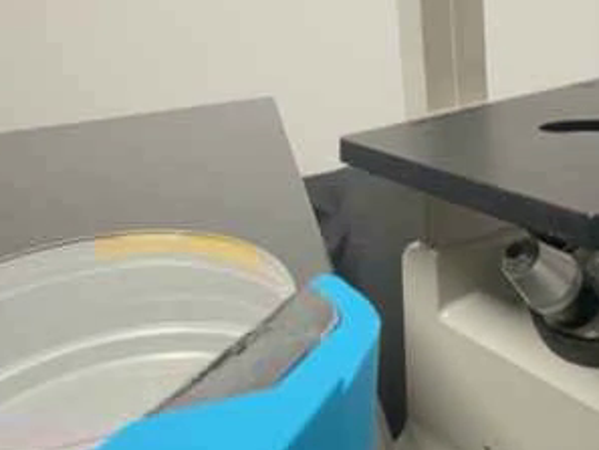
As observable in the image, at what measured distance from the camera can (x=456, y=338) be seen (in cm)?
38.4

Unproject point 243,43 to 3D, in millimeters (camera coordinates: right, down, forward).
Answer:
(-63, -204, 989)

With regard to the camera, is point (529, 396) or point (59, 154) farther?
point (59, 154)

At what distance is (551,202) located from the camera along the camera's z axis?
26.0cm

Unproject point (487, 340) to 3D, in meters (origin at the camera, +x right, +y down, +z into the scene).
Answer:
(0.079, 0.049, 0.367)

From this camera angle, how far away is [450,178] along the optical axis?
304 millimetres

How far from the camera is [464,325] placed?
382mm

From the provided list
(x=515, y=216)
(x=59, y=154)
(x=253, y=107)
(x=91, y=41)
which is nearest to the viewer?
(x=515, y=216)

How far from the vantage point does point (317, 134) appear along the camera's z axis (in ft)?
3.363

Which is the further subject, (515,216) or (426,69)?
(426,69)

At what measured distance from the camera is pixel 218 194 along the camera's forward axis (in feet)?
1.332

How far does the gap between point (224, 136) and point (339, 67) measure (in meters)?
0.498

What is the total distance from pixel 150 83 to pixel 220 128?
473mm

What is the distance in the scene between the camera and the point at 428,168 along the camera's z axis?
0.316 metres

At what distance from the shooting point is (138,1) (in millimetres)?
969

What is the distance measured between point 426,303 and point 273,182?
9.1cm

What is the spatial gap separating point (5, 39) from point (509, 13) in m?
0.545

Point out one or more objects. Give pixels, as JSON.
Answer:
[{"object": "petri dish", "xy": [61, 331]}]
